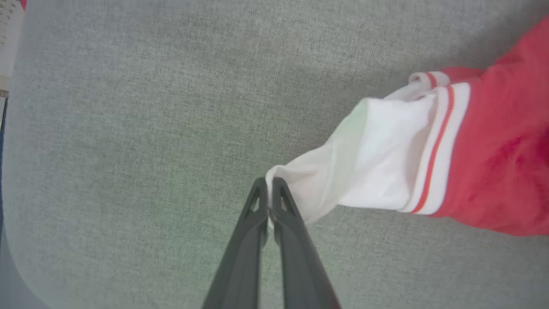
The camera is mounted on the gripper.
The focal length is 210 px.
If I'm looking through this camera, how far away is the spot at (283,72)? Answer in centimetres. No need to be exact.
14 centimetres
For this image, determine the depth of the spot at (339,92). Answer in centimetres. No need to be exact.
14 centimetres
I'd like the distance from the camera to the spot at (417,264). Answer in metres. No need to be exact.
0.15 metres
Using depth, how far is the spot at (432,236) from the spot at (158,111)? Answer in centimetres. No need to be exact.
21 centimetres
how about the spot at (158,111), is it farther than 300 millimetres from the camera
Nope
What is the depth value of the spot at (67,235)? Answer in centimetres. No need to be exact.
15 centimetres
